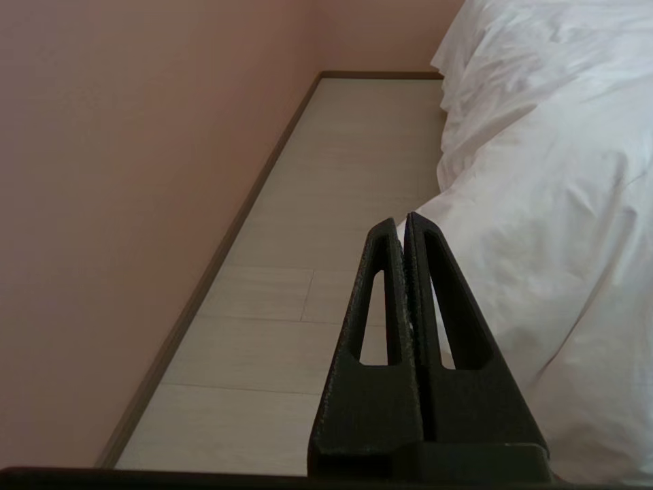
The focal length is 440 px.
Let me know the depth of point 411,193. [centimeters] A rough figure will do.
152 cm.
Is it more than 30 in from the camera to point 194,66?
Yep.
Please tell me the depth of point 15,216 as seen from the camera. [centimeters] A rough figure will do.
60 cm.
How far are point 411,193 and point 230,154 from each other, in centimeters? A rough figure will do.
61 cm.
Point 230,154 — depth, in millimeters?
1326 mm.
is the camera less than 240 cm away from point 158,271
Yep.
